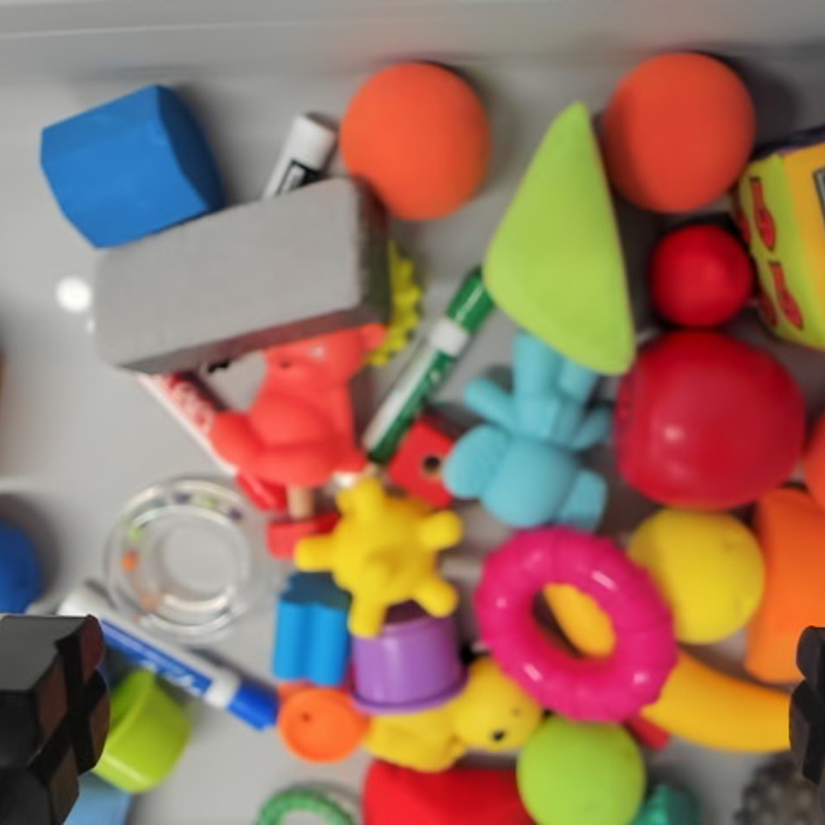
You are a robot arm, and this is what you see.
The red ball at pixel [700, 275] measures 1.6 inches across.
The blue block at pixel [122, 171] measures 2.6 inches across.
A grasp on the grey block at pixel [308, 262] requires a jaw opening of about 2.2 inches.
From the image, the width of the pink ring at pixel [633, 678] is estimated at 3.6 inches.
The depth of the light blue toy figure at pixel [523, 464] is 14.9 inches.
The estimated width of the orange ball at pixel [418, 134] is 2.3 inches.
